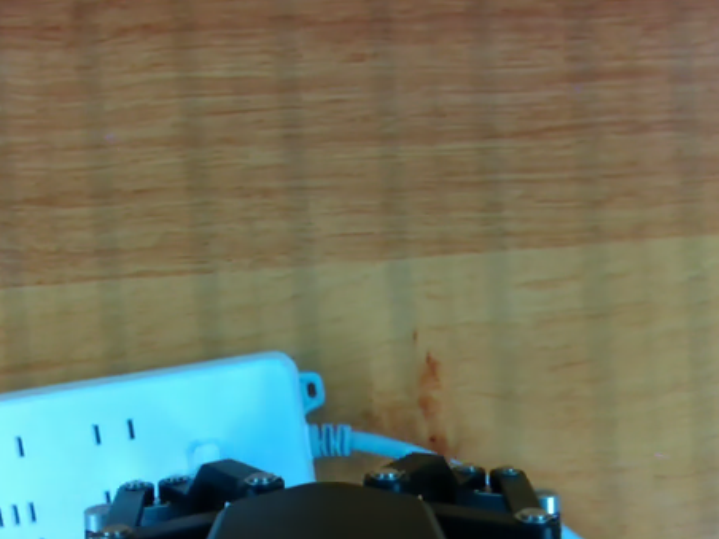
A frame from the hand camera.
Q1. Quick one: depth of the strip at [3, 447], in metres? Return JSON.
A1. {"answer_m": 0.267}

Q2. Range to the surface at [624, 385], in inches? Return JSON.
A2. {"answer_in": 11.8}

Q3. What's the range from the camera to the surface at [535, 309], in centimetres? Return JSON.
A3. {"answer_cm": 29.9}

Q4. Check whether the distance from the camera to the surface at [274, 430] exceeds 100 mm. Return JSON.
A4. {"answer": true}

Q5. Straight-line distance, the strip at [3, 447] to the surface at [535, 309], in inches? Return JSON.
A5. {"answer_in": 8.5}

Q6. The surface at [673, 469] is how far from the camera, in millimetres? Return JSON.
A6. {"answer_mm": 302}

